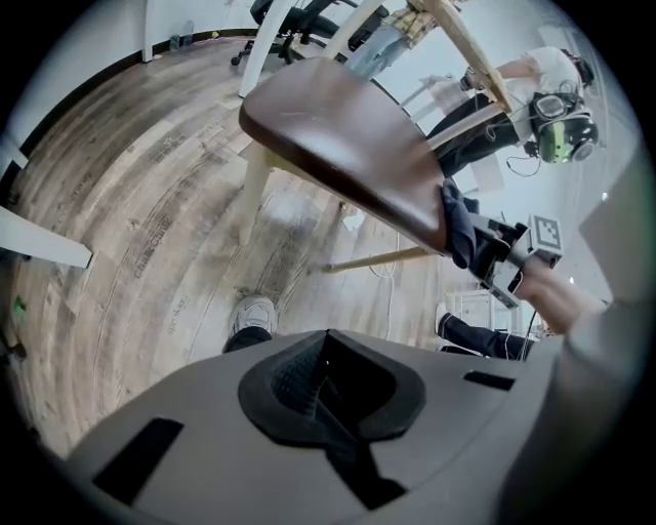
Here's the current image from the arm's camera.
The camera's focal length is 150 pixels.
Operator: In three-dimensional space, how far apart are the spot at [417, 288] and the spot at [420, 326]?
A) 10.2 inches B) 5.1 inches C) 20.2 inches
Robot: A
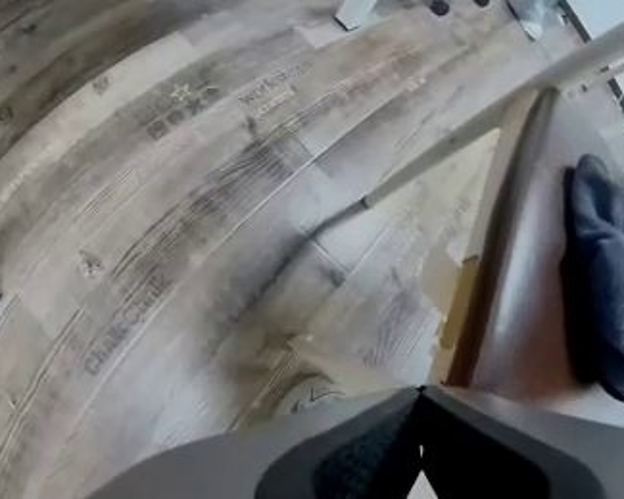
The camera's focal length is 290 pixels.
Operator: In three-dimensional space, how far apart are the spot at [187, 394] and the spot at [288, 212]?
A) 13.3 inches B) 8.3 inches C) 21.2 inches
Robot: A
